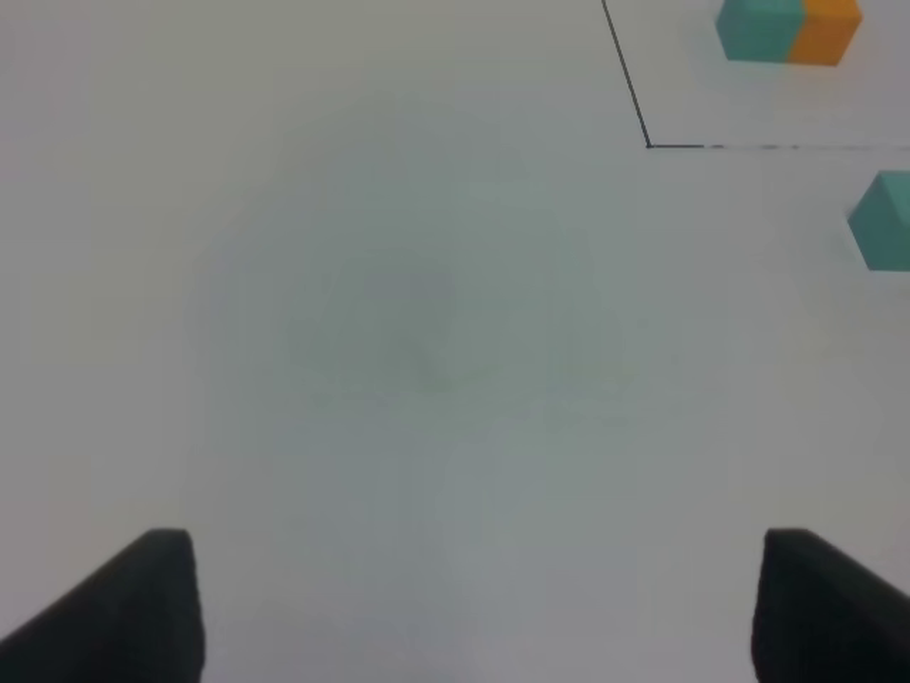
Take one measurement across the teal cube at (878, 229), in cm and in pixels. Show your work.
Physical size ≈ 5.0 cm
Opposite edges: (878, 172), (878, 269)
Size in pixels = 269 - 172 = 97 px
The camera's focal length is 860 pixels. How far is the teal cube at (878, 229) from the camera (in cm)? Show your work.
Depth = focal length × physical size / size in pixels = 860 × 5.0 / 97 = 44.3 cm
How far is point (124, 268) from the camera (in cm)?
42.8
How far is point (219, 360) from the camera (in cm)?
40.1
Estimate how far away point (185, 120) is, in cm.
49.0
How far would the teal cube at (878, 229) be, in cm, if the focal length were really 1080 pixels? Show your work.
Depth = focal length × physical size / size in pixels = 1080 × 5.0 / 97 = 55.7 cm
